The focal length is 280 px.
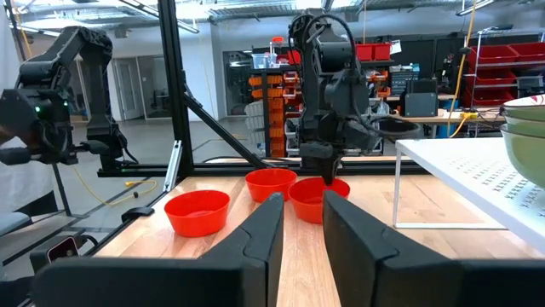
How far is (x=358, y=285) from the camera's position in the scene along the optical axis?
7.1 cm

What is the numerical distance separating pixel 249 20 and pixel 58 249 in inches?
189.07

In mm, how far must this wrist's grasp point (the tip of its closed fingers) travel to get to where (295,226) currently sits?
408

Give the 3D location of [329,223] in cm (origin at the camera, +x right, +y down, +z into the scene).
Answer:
(1.9, 2.3, 9.2)

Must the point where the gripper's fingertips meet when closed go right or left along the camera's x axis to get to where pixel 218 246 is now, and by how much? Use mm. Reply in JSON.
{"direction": "left", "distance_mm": 23}

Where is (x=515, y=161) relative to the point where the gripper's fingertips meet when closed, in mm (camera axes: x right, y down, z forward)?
(184, -13, 110)

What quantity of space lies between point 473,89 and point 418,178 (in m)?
2.528

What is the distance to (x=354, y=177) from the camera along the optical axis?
743mm

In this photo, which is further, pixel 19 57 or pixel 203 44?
pixel 203 44

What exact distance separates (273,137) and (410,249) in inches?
100.97

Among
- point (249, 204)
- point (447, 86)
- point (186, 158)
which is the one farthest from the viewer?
point (447, 86)

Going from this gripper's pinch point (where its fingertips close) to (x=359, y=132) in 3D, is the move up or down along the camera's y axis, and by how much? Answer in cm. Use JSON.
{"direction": "up", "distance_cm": 5.8}

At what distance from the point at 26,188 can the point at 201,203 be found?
7.179ft

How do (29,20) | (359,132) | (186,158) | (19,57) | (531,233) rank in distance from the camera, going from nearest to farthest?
(531,233) → (359,132) → (186,158) → (19,57) → (29,20)

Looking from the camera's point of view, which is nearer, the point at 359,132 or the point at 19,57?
the point at 359,132

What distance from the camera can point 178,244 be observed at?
0.451 m

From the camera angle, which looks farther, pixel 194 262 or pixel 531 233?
pixel 531 233

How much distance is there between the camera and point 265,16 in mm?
4514

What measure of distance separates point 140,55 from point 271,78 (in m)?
3.023

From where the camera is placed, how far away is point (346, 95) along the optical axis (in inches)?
17.87

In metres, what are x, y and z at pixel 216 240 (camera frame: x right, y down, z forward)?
(-0.094, 0.142, 0.459)

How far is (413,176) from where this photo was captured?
72.1 cm

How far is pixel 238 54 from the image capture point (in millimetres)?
4598

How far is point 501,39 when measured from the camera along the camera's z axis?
9.828 feet

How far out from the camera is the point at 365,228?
2.86 inches

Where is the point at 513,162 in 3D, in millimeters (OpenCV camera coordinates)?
(199, 6, 226)

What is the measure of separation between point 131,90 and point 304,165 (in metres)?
4.643
